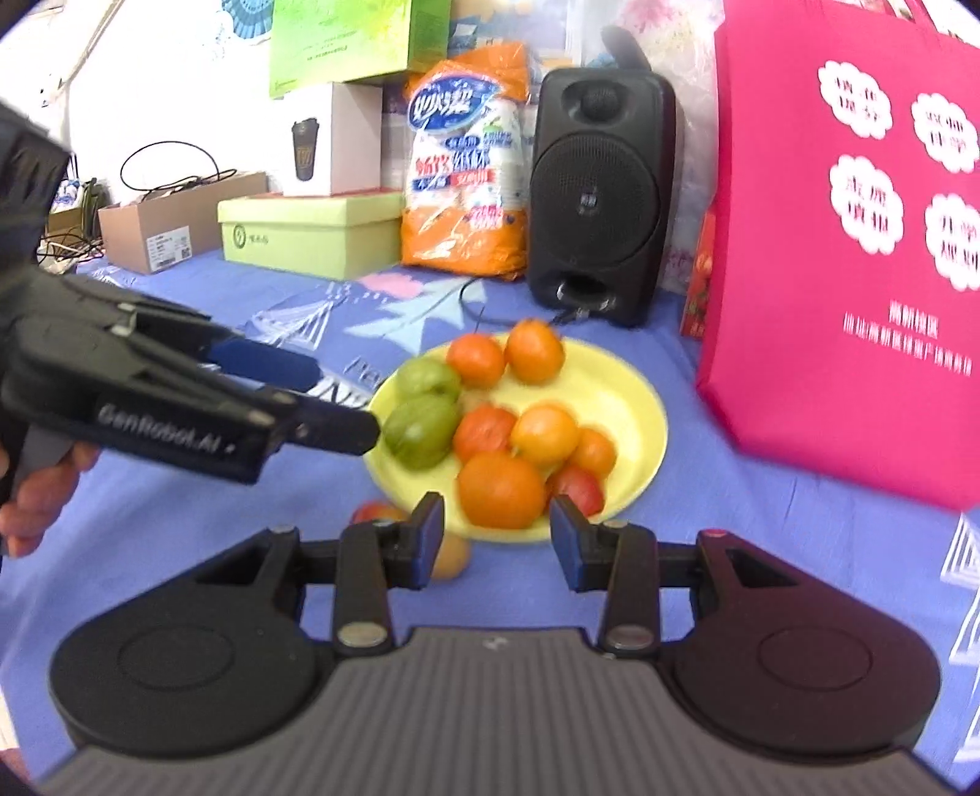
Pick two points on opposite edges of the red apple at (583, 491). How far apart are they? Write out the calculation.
Real span ≈ 3.0 cm
Opposite edges: (551, 475), (604, 502)
Apparent span = sqrt((604 - 551)^2 + (502 - 475)^2) = 59 px
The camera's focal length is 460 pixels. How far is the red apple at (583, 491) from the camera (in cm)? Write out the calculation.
Depth = focal length * real span / apparent span = 460 * 3.0 / 59 = 23.4 cm
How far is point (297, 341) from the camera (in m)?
0.380
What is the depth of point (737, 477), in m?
0.237
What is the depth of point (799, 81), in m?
0.222
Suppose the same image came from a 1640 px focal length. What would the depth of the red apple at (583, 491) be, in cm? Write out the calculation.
Depth = focal length * real span / apparent span = 1640 * 3.0 / 59 = 83.4 cm
